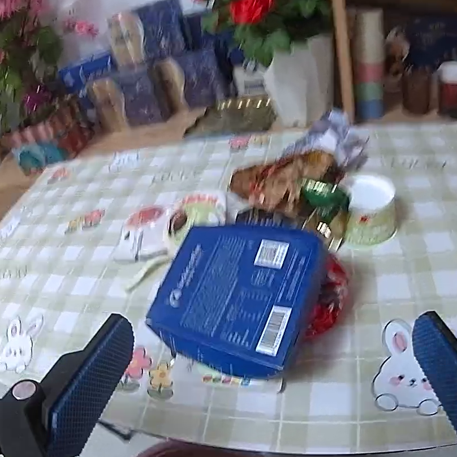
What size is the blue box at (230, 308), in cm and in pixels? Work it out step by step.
Real size ≈ 13.7 cm
Edge pixels: (207, 366), (266, 224)
Size in the image = sqrt((266 - 207)^2 + (366 - 224)^2) = 154 px
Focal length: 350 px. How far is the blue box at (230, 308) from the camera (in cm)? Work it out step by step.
Distance = focal length * real size / size in the image = 350 * 13.7 / 154 = 31.1 cm
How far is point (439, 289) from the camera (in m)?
0.333
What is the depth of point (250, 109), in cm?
83.7
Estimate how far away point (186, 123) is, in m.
0.856
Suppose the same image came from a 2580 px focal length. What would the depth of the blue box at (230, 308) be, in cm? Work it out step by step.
Distance = focal length * real size / size in the image = 2580 * 13.7 / 154 = 229.5 cm
